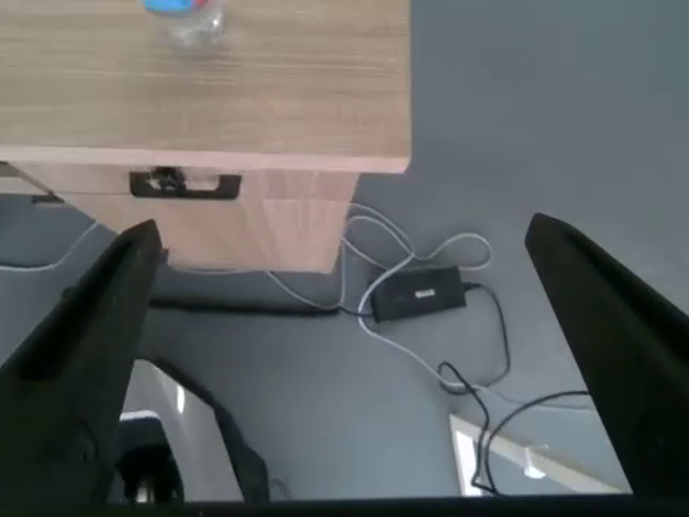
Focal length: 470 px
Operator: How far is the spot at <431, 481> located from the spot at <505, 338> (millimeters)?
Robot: Straight line: 362 millimeters.
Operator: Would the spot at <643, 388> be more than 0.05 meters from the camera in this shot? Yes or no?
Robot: Yes.
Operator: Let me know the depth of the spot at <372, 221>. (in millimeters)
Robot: The camera is 1171 millimeters from the spot at <372, 221>.
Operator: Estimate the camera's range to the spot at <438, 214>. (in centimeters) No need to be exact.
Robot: About 120 centimeters.
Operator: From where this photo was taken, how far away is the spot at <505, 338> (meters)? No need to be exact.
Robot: It's 1.12 meters away.
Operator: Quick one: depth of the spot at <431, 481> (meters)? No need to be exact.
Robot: Roughly 1.03 meters.
